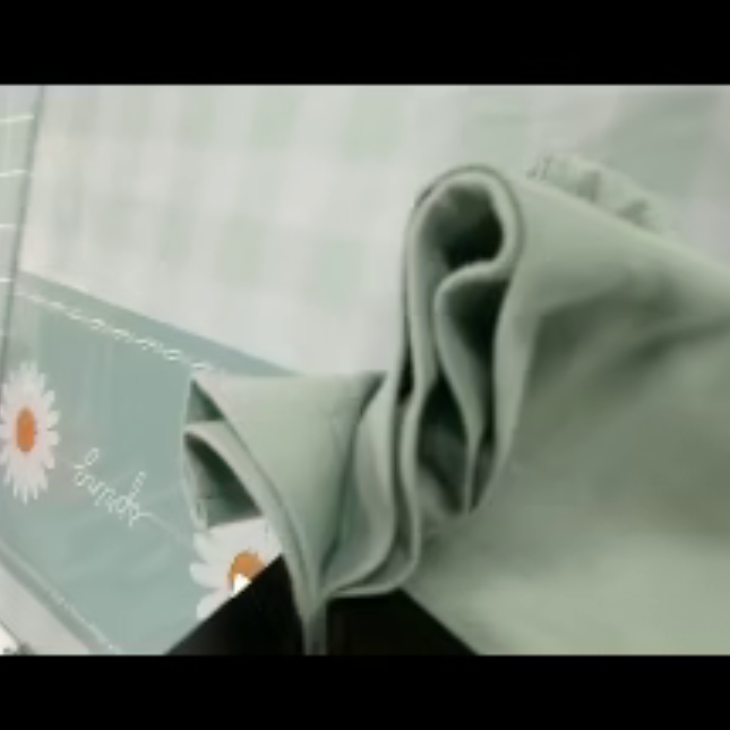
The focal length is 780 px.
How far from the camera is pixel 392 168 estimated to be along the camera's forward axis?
408 millimetres

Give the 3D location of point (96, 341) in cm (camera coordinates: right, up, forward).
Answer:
(-21.3, 1.9, 60.8)

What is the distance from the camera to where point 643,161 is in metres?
0.321

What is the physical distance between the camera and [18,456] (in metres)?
0.706

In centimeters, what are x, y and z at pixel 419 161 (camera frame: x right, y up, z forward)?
(2.7, 10.1, 39.6)

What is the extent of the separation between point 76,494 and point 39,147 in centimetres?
30.5

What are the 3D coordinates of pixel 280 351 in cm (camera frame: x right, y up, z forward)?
(-5.0, 0.8, 46.1)

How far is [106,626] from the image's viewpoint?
0.596m

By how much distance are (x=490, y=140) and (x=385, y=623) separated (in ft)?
0.909

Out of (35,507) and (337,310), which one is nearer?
(337,310)

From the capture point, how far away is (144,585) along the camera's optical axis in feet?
1.835

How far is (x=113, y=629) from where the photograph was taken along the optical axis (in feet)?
1.933

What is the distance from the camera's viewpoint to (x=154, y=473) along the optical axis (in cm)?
55.1

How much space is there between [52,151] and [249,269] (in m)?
0.292

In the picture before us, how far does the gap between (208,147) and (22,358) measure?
316 millimetres

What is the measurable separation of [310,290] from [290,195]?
59 millimetres

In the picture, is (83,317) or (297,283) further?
(83,317)

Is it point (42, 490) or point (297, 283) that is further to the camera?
point (42, 490)

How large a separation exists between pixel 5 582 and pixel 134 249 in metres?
0.380

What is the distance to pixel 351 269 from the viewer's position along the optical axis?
1.391ft

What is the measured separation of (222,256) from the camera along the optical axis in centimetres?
50.1
